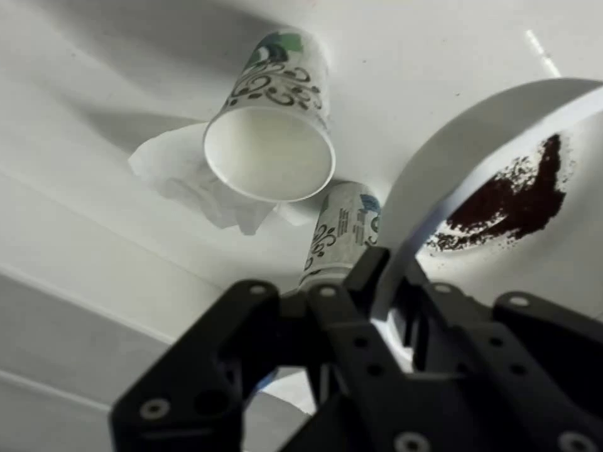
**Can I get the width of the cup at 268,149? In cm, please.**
Approximately 7.6 centimetres

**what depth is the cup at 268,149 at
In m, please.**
Approximately 0.341 metres

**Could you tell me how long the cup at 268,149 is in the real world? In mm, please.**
Approximately 124 millimetres

